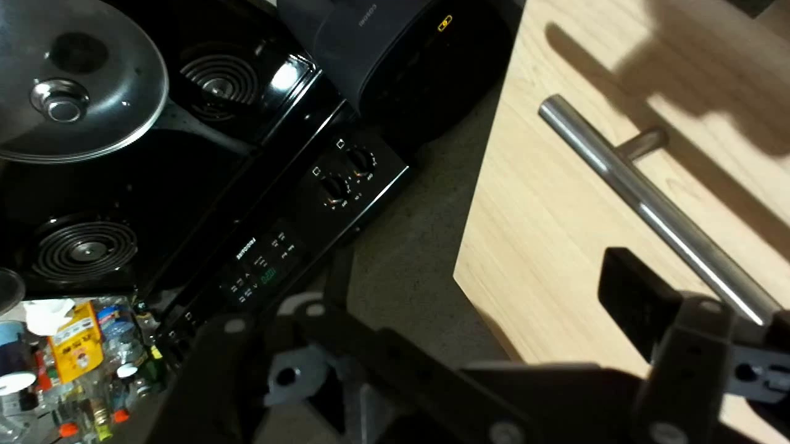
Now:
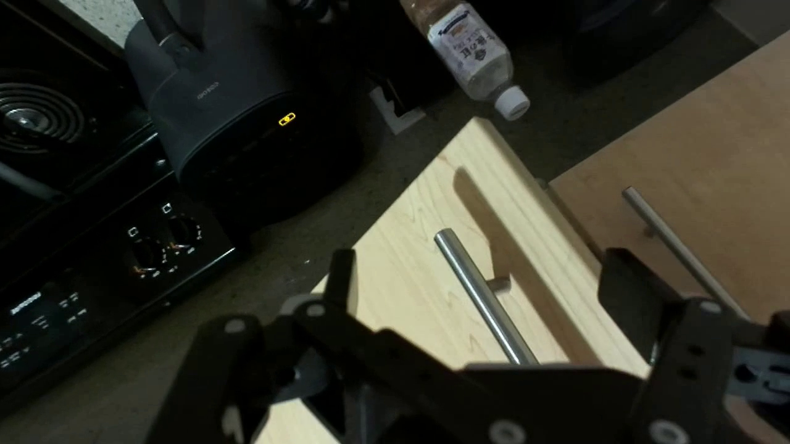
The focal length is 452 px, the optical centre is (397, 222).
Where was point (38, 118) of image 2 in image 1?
[225, 86]
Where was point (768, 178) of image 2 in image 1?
out of view
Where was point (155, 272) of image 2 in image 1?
[343, 202]
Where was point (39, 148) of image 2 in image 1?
[228, 113]
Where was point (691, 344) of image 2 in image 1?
on the gripper
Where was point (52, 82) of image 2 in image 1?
[230, 48]
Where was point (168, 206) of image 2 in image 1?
[341, 141]
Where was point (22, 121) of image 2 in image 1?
[214, 90]
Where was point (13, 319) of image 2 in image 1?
[240, 263]
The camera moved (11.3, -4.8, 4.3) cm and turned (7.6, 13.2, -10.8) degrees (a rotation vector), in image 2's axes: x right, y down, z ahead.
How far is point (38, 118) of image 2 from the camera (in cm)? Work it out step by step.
In image 1: (225, 86)
Lens distortion: small
Corrected for the turn = (225, 86) rotated by (-7.6, -13.2, 10.8) degrees = (129, 95)
Disparity in x = 129 - 38 = 91 px
Pixels from centre = 129 - 397 = -268 px
Depth = (focal length · move right - pixels from centre · move ahead) / disparity = (452 · 11.3 - (-268) · 4.3) / 91 = (5107.6 - (-1152.4)) / 91 = 6260 / 91 = 68.8 cm
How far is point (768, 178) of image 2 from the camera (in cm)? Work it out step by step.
In image 1: out of view, so can't triangulate
Estimated depth ≈ 39.7 cm
